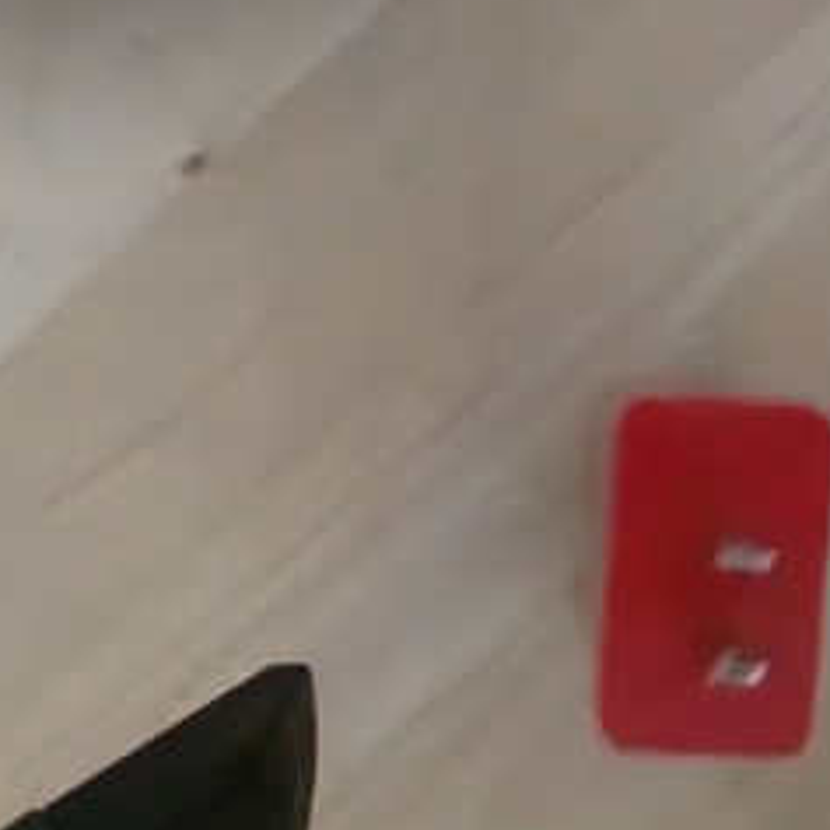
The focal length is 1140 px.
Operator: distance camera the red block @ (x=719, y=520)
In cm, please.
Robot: 13.6
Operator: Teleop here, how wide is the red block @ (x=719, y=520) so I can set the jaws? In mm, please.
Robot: 27
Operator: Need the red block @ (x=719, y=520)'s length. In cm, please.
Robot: 4.3
